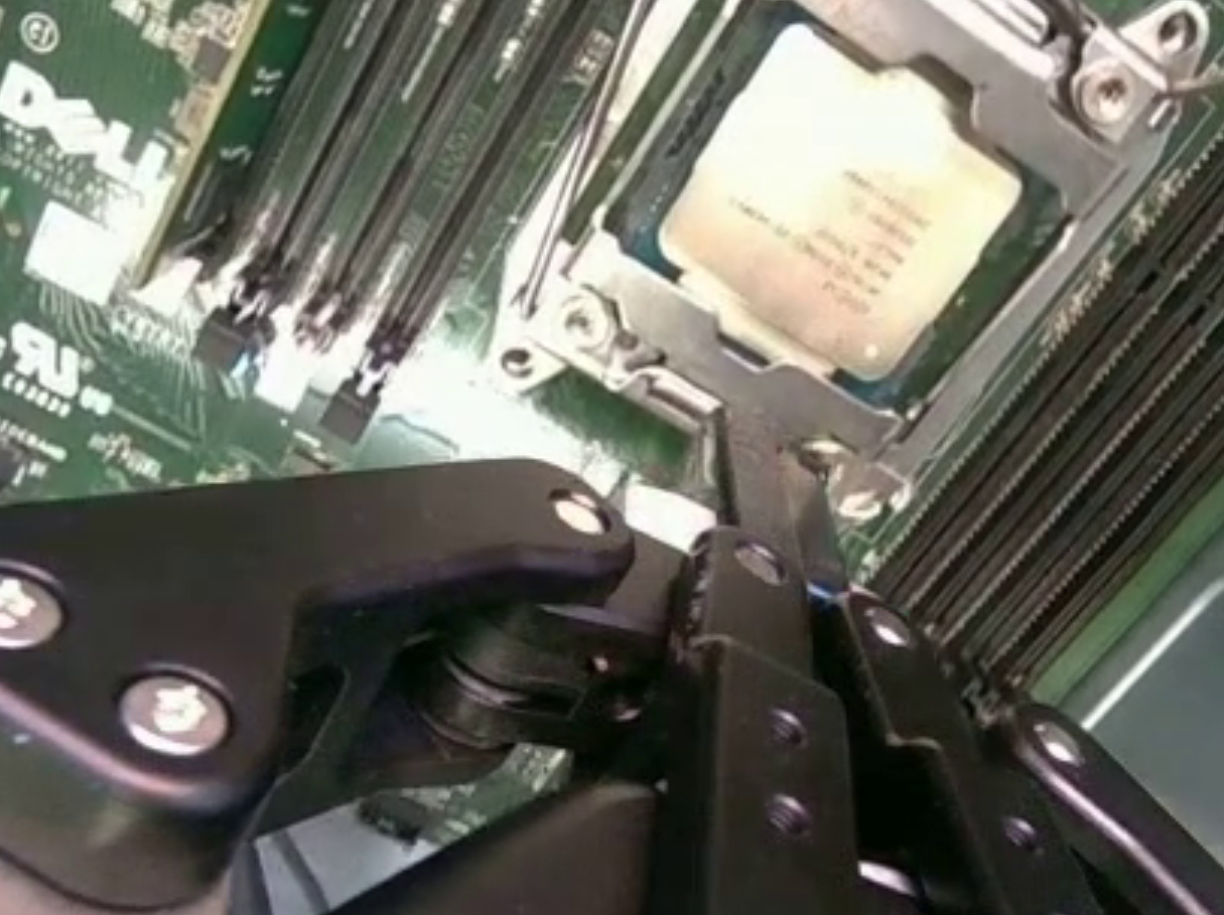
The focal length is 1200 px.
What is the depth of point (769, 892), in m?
0.074
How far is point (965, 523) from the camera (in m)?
0.208
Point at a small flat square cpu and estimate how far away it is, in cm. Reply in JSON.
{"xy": [850, 206], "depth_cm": 17.7}
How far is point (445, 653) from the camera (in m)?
0.108
